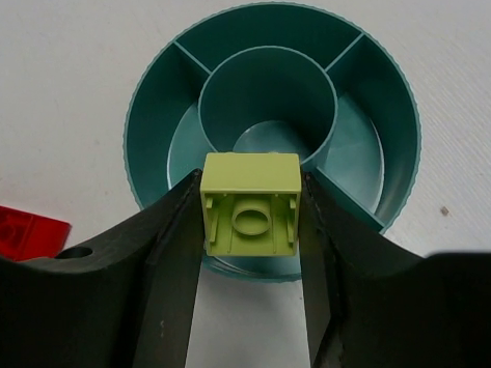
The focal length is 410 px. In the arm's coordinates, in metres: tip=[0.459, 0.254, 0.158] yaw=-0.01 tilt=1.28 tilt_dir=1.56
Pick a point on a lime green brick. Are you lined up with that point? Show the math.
Lime green brick: at (250, 191)
Where the gripper would land, going straight down: (252, 180)
Error right in the image: about 0.000 m
Error up in the image: about -0.009 m
Image right, in the arm's axes = (cos(yaw), sin(yaw)) = (cos(-0.01), sin(-0.01)) = (1.000, -0.010)
Image up, in the arm's axes = (-sin(yaw), cos(yaw)) = (0.010, 1.000)
Move = error right * image right + error up * image up = 0.000 * (1.000, -0.010) + (-0.009) * (0.010, 1.000) = (0.000, -0.009) m
Goal = tip + move = (0.459, 0.254) + (0.000, -0.009) = (0.459, 0.245) m
Length of the move = sqrt(0.000^2 + (-0.009)^2) = 0.009 m
Lined up (within 0.02 m)? 0.009 < 0.02, so yes
